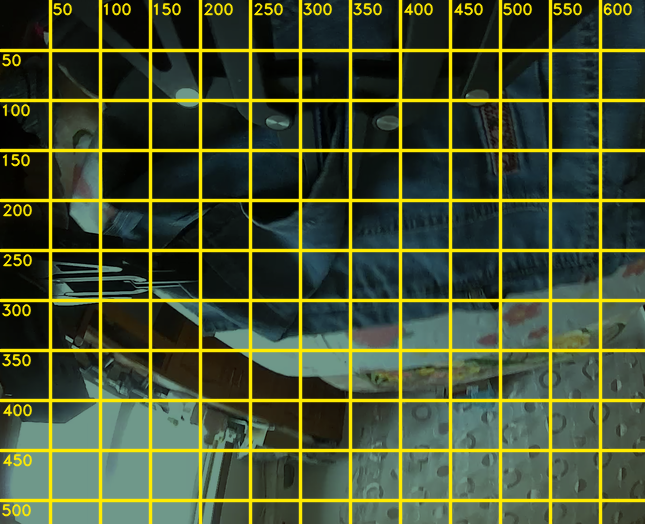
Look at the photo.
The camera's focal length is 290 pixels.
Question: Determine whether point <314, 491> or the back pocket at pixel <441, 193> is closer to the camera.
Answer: The back pocket at pixel <441, 193>.

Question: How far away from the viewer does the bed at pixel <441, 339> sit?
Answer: 0.33 meters.

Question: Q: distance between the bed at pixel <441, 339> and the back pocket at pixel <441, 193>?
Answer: 0.24 meters.

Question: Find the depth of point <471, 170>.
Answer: 0.14 meters.

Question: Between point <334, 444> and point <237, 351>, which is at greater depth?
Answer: Point <334, 444>.

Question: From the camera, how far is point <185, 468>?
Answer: 1.41 meters.

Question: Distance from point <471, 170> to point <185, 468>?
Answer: 2.16 meters.

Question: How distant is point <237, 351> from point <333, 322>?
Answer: 1.37 meters.

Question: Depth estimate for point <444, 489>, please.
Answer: 1.29 meters.

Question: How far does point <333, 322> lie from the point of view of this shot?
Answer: 0.27 meters.

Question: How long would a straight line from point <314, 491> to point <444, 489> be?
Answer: 1.02 meters.

